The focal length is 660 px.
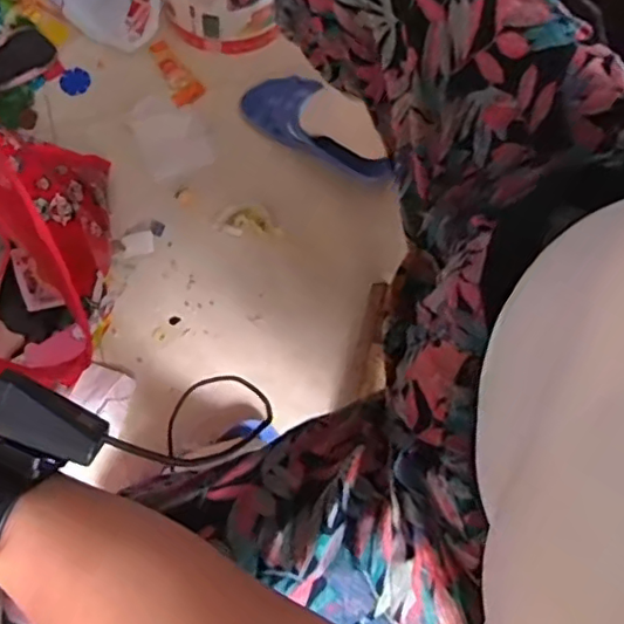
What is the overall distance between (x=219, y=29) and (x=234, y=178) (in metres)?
0.231

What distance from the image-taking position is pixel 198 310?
2.990ft

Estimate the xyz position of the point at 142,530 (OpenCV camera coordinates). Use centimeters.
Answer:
(-9.2, 11.7, 35.0)

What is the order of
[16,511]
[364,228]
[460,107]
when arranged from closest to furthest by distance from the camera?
[16,511] → [460,107] → [364,228]

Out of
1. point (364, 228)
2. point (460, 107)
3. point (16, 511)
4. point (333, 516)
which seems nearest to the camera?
point (16, 511)

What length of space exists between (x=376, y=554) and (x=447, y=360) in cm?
12.9

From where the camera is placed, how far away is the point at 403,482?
0.457 m

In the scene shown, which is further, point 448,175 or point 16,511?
point 448,175

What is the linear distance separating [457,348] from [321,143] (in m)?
0.566

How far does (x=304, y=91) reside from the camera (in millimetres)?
953

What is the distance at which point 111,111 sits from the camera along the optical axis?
0.983 meters

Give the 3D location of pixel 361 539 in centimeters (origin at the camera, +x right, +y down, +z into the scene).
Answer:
(2.8, 14.1, 42.7)

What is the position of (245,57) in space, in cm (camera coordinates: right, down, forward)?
(-10.6, -39.5, 99.7)

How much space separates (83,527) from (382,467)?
8.50 inches

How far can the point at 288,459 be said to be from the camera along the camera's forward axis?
474mm

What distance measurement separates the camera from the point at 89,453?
362 millimetres

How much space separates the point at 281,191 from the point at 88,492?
0.642m

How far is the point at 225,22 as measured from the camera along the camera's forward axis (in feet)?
3.101

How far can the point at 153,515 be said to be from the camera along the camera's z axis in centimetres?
36.7

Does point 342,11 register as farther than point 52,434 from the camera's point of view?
Yes

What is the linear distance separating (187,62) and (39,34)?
24.1cm

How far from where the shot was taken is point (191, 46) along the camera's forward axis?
1010 millimetres

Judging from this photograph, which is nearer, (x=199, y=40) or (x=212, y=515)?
(x=212, y=515)
